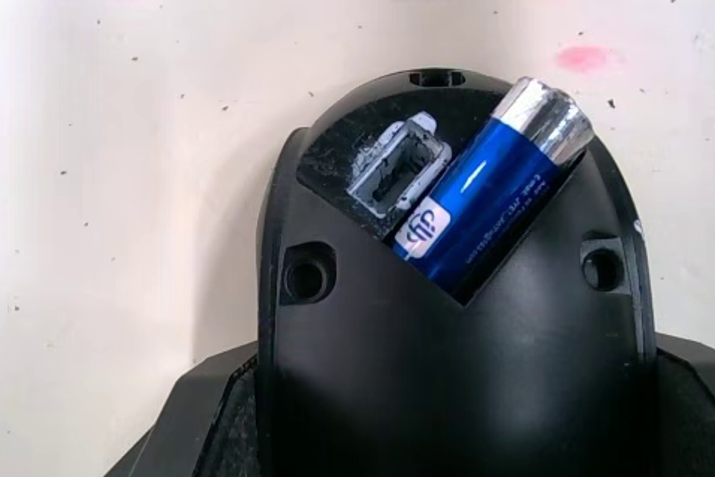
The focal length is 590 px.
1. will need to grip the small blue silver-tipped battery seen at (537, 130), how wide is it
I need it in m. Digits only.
0.012
